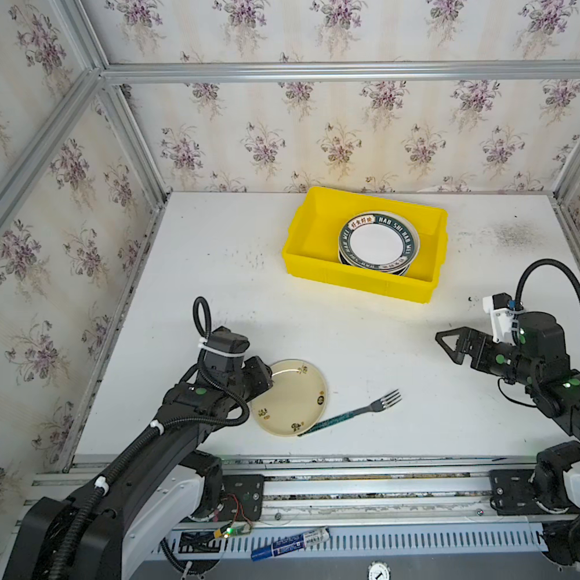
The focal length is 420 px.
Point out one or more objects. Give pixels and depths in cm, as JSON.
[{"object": "green text-rimmed white plate", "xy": [388, 242], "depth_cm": 105.1}, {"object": "yellow plastic bin", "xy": [310, 250], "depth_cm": 111.9}, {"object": "green-handled fork", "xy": [392, 397], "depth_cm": 84.7}]
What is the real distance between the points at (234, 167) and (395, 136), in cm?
46.6
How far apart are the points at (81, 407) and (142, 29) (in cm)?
83.5
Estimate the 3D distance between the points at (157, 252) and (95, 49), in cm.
48.7
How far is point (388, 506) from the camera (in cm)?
73.8
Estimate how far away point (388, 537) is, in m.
0.71
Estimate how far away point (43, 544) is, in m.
0.40
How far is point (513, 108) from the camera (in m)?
1.10
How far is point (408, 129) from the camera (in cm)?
115.9
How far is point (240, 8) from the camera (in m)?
0.93
